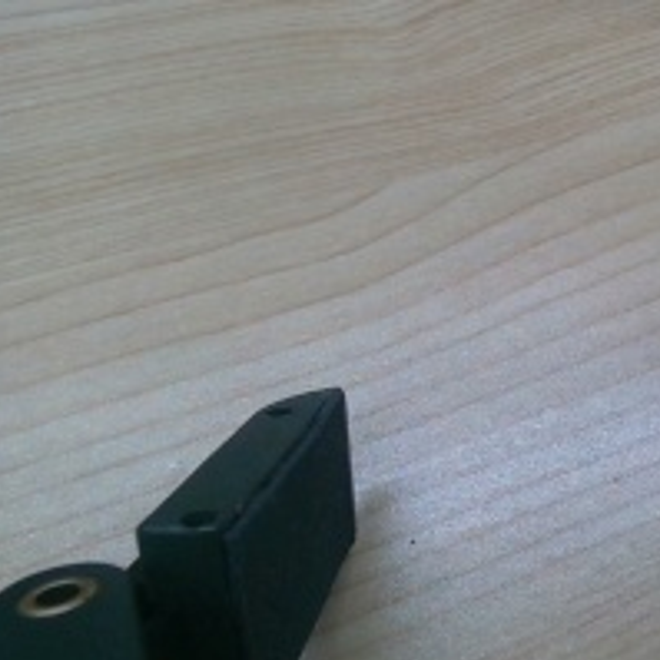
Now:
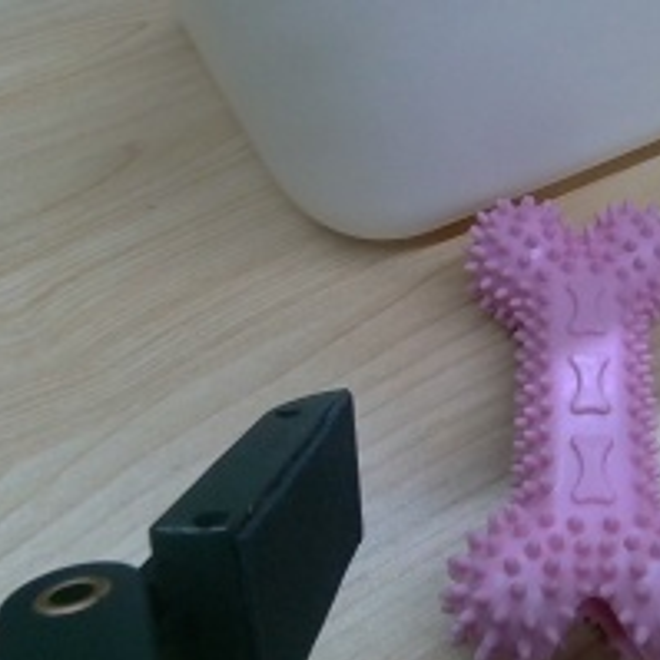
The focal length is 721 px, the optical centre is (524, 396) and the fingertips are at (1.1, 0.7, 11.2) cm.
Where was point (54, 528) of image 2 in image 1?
[446, 257]
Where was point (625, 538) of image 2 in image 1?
out of view
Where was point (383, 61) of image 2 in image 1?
out of view
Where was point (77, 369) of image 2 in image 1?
[466, 95]
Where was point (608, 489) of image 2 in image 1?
out of view
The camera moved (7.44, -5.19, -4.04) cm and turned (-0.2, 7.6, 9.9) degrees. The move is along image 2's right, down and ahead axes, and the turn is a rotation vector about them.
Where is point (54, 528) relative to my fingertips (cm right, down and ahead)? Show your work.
In image 1: (446, 257)
Lens distortion: small
Without the rotation = (446, 257) rotated by (0.2, -7.6, -9.9) degrees = (324, 275)
Disparity in x = 324 − 54 = 270 px
Pixels from centre = 324 − 524 = -200 px
Depth = (focal length × move right − pixels from centre × move ahead) / disparity = (721 × 7.44 − (-200) × (-4.04)) / 270 = (5364.24 − 808) / 270 = 4556.24 / 270 = 16.9 cm
Right of the camera = (x − centre x) × depth / focal length = (54 − 524) × 16.9 / 721 = -11.0 cm
Down from the camera = (y − centre y) × depth / focal length = (528 − 396) × 16.9 / 721 = 3.1 cm
Offset = (right, down, depth) − fingertips = (-11.0, 3.1, 16.9) − (1.1, 0.7, 11.2) = (-12.1, 2.4, 5.7) cm
Would closing now pinch that exact spot? no
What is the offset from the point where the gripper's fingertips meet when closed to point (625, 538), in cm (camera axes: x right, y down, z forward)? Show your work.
In image 1: out of view, so can't triangulate
Depth ≈ 13.9 cm
Right of the camera = (x − centre x) × depth / focal length = (625 − 524) × 13.9 / 721 = 1.9 cm
Down from the camera = (y − centre y) × depth / focal length = (538 − 396) × 13.9 / 721 = 2.7 cm
Offset = (right, down, depth) − fingertips = (1.9, 2.7, 13.9) − (1.1, 0.7, 11.2) = (0.8, 2.0, 2.7) cm
Would closing now pinch that exact spot? no
